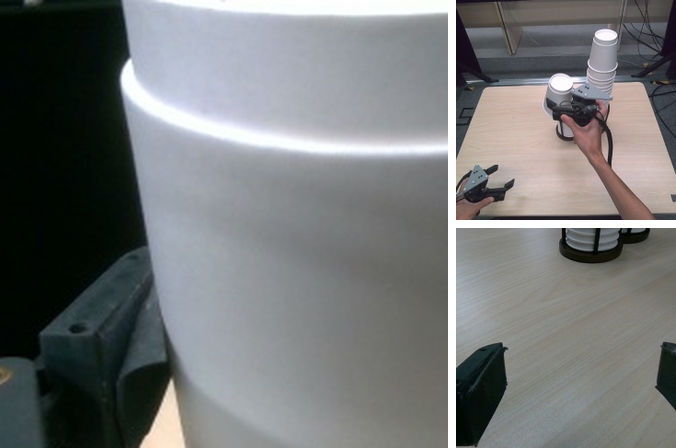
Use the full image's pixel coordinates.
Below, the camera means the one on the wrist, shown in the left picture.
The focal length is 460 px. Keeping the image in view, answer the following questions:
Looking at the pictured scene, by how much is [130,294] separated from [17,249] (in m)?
1.019

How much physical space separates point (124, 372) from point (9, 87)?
3.394ft

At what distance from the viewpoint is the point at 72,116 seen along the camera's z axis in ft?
3.495

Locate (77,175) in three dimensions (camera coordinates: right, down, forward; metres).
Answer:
(-0.312, -0.106, 1.082)

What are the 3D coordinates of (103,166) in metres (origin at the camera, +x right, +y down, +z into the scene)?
(-0.267, -0.129, 1.117)

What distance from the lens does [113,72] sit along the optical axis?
1112mm

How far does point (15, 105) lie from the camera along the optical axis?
0.994 metres

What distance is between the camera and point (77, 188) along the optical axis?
1.084 meters

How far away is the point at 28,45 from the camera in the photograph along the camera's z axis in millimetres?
999

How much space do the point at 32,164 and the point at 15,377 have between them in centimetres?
102.6

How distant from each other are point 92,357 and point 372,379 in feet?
0.131

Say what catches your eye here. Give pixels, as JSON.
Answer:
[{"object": "cup", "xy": [368, 226]}]

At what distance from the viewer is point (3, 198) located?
0.992m

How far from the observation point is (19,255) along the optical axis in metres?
1.022

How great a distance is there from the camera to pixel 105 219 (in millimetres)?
1129
